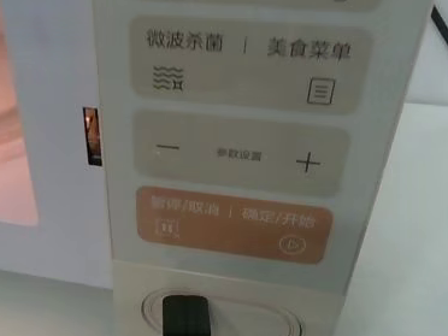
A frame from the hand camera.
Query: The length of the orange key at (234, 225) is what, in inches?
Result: 2.3 in.
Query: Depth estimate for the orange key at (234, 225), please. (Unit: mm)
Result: 146 mm.
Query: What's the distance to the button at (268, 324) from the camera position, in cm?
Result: 16.6 cm.
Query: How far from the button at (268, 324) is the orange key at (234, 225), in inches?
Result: 1.8 in.
